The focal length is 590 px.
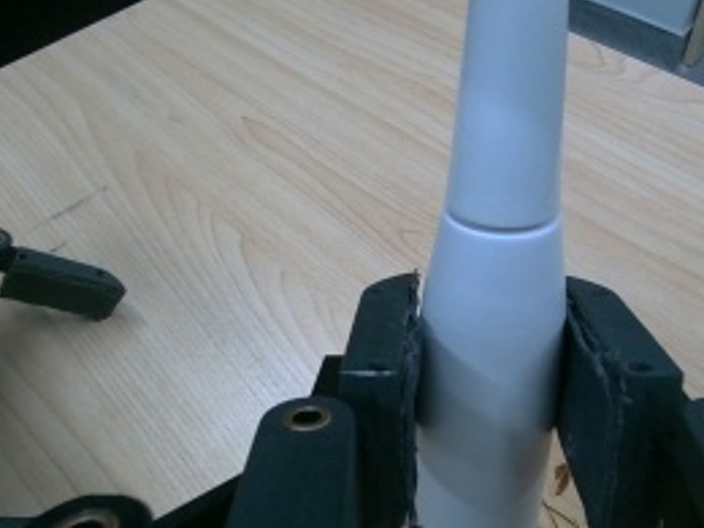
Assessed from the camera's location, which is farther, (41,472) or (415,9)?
(415,9)

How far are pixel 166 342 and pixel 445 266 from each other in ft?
0.630

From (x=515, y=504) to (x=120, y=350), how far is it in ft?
0.653

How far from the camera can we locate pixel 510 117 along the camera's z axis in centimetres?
7.5

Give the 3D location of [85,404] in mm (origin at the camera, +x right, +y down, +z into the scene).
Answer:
(-101, 54, 240)

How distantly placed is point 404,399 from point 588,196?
0.225 m

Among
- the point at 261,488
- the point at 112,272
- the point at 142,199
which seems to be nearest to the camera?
the point at 261,488

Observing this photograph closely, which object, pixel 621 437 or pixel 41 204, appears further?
pixel 41 204

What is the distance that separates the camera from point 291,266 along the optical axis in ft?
0.873

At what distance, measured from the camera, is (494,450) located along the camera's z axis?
89 mm

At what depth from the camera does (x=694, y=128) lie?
28.6cm

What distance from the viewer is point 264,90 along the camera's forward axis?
349mm

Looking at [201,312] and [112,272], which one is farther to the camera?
[112,272]

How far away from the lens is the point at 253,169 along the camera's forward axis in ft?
1.012

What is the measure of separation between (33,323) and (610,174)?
26.8 centimetres

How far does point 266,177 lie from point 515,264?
9.32 inches

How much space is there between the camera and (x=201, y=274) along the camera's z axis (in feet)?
0.889

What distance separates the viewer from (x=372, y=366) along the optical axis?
7.5 centimetres

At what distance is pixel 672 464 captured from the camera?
2.66 inches

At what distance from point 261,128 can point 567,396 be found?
27.0 centimetres

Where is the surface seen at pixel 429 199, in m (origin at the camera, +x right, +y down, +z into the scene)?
(0.037, -0.031, 0.280)

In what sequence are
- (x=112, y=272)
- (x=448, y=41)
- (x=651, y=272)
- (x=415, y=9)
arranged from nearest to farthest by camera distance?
(x=651, y=272), (x=112, y=272), (x=448, y=41), (x=415, y=9)

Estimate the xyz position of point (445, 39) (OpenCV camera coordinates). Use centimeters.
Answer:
(5.8, -13.8, 36.1)
